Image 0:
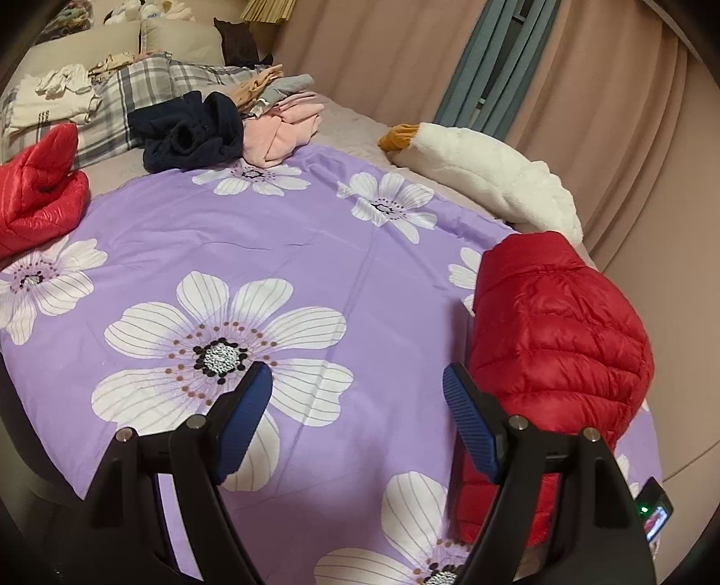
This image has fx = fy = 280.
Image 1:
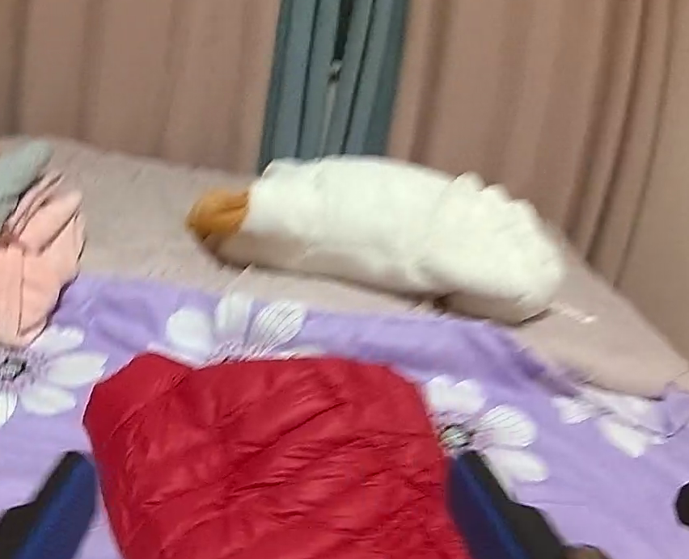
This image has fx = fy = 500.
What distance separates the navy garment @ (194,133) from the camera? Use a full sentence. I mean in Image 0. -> The z-distance from the camera to the navy garment @ (194,133) is 16.3 inches.
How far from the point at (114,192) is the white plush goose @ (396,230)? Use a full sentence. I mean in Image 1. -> Measured in 3D, the distance from the white plush goose @ (396,230) to the point at (114,192) is 22.7 inches.
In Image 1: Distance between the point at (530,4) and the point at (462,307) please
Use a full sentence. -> The point at (530,4) and the point at (462,307) sit about 42.4 inches from each other.
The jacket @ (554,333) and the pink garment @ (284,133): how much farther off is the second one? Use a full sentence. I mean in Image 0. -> How much farther the pink garment @ (284,133) is than the jacket @ (554,333) from the camera: 15.0 inches.
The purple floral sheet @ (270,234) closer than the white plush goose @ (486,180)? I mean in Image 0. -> Yes.
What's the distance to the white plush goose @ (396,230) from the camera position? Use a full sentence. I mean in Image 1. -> Relative to the camera, the white plush goose @ (396,230) sits at a depth of 28.8 inches.
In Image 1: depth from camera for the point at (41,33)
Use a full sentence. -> Measured from the camera, the point at (41,33) is 45.8 inches away.
